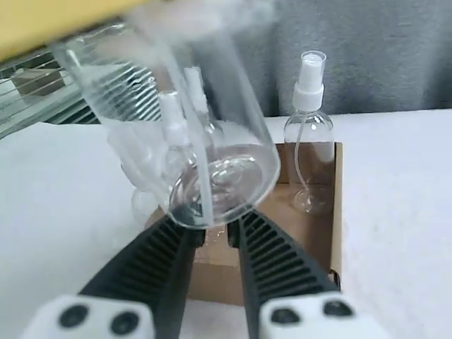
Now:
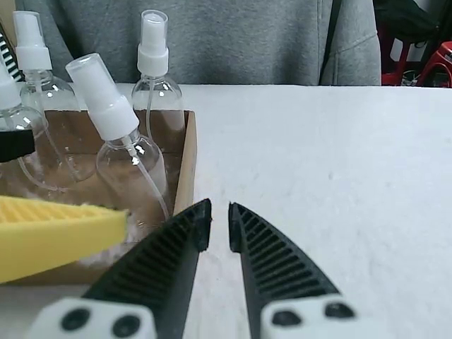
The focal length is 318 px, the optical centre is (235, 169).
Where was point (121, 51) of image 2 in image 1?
[264, 91]
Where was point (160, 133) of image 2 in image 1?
[307, 166]
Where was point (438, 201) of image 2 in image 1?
out of view
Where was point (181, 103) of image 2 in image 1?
[332, 135]
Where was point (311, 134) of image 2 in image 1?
out of view
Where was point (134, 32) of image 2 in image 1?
[277, 73]
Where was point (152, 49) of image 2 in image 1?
[308, 86]
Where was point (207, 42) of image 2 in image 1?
[348, 73]
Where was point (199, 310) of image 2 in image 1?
out of view
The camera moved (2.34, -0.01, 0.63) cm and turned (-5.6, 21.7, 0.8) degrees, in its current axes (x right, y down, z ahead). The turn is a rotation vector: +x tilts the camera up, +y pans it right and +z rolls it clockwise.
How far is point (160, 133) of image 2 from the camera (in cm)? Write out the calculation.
In image 1: (307, 166)
Lens distortion: small
Corrected for the turn = (307, 166) rotated by (5.6, -21.7, -0.8) degrees = (185, 134)
Shift in x = 185 − 160 = 25 px
Pixels from centre = 185 − 235 = -50 px
Depth = (focal length × move right − pixels from centre × move ahead) / shift = (318 × 2.34 − (-50) × 0.63) / 25 = (744.12 − (-31.5)) / 25 = 775.62 / 25 = 31.0 cm
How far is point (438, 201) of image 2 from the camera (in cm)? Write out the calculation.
In image 1: out of view, so can't triangulate
Depth ≈ 31.0 cm
